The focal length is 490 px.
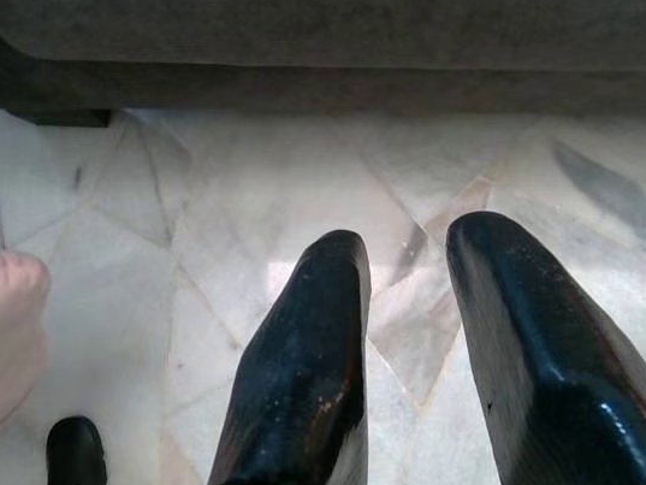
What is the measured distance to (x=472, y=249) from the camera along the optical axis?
0.081 m

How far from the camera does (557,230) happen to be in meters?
0.732

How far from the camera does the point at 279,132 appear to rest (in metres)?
0.802

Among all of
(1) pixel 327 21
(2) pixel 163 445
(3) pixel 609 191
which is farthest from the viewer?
(3) pixel 609 191

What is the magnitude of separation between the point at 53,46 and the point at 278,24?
0.246 m

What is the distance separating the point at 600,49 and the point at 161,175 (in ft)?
2.074

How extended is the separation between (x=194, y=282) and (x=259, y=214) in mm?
141

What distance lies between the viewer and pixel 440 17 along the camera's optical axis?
467 mm

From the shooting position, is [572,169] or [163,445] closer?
[163,445]

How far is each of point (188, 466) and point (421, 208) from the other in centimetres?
49.5

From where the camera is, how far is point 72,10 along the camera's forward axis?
0.459 m

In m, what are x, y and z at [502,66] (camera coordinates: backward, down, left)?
(-0.558, -0.209, -0.213)

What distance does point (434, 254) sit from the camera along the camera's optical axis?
720mm

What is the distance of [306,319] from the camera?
0.063 meters

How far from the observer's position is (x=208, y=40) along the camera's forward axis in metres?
0.502

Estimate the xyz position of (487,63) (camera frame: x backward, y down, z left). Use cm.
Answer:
(-54.7, -20.8, -19.1)

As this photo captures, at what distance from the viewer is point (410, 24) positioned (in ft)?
1.570

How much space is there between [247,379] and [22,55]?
2.090ft

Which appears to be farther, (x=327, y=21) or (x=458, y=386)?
(x=458, y=386)

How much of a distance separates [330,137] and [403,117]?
0.420 feet

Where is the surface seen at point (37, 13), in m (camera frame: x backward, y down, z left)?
(-0.464, -0.217, 0.270)

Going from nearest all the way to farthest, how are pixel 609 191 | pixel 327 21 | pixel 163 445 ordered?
pixel 327 21
pixel 163 445
pixel 609 191

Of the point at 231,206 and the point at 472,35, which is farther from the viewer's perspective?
the point at 231,206
